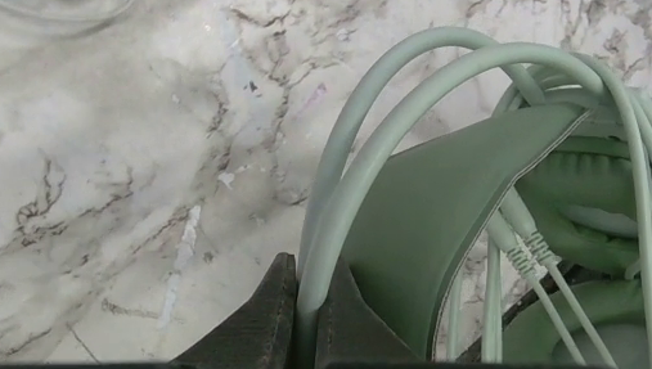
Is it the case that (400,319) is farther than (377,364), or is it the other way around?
(400,319)

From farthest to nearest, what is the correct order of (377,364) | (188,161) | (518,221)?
(188,161) > (518,221) > (377,364)

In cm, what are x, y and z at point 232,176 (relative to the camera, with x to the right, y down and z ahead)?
(-4.5, -0.4, 27.1)

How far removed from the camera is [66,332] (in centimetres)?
23.3

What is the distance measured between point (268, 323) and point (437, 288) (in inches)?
1.83

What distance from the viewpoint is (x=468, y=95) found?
13.99 inches

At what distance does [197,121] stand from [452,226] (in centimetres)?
16.1

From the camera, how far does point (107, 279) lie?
0.242 m

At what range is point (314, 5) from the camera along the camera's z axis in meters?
0.292

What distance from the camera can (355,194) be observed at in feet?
0.388

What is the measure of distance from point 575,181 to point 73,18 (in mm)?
207

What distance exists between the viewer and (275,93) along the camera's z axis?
282 mm

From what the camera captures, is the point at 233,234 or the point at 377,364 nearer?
the point at 377,364

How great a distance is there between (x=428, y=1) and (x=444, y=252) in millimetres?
243

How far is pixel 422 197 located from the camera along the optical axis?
0.472 feet

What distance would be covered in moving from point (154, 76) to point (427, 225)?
162 mm

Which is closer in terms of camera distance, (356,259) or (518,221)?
(356,259)

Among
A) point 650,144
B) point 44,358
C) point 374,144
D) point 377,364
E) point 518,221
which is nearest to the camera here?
point 377,364

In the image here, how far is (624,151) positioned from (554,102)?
1.23 inches

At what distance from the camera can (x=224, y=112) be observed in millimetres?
267

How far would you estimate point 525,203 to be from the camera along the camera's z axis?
21.5 cm

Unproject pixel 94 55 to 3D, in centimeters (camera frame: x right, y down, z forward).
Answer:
(-9.7, -5.4, 23.6)

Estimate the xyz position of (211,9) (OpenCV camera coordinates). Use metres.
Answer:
(-0.053, -0.081, 0.262)
